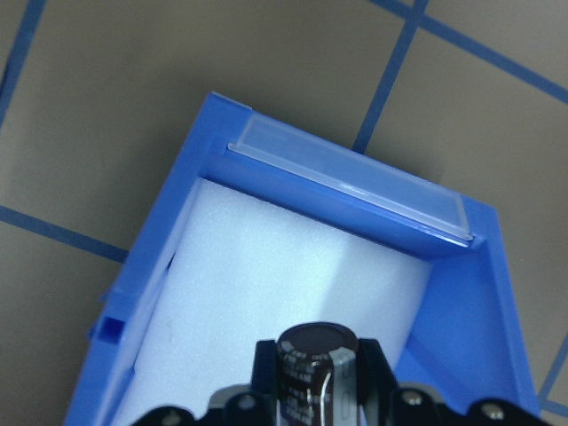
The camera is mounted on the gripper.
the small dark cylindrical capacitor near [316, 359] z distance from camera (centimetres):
13.9
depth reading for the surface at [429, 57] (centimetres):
31.9
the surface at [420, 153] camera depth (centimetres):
33.0
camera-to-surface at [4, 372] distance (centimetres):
30.9
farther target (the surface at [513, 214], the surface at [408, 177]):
surface at [513, 214]
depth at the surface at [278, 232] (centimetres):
29.3
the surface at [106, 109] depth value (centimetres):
29.2
